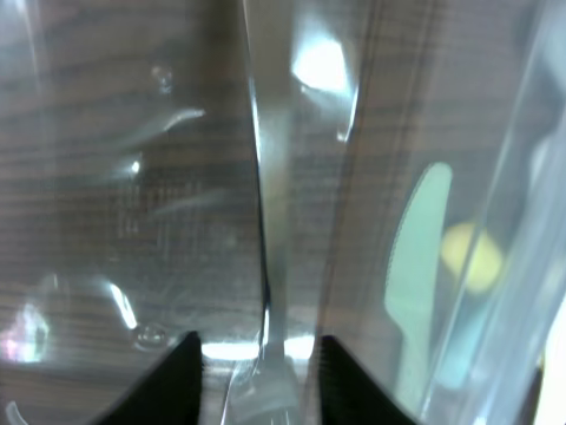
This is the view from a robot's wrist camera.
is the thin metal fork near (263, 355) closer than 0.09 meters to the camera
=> No
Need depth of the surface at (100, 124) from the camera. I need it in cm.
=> Approx. 15.3 centimeters
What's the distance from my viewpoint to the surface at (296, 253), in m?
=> Approx. 0.179 meters
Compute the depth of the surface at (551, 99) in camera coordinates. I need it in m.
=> Approx. 0.163 meters
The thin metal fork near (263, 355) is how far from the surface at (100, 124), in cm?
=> Approx. 13.3 centimeters
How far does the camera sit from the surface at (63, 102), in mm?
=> Approx. 149 millimeters
